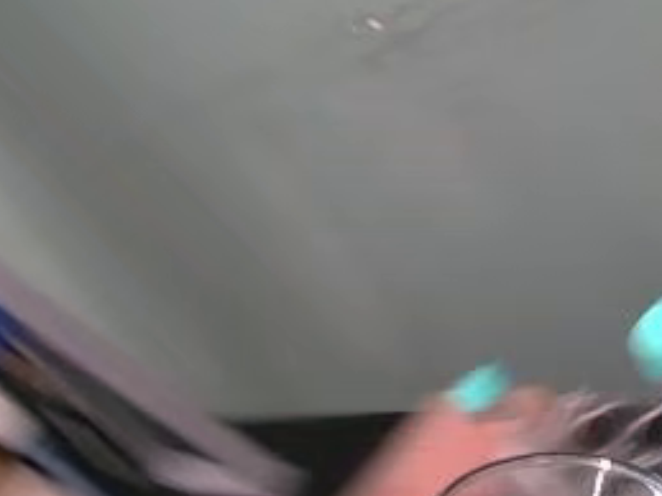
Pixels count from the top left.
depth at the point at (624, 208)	91.7 cm
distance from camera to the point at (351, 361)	150.4 cm
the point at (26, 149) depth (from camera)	144.8 cm
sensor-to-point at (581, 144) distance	87.6 cm
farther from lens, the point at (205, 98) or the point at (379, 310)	the point at (379, 310)
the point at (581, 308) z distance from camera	108.8 cm
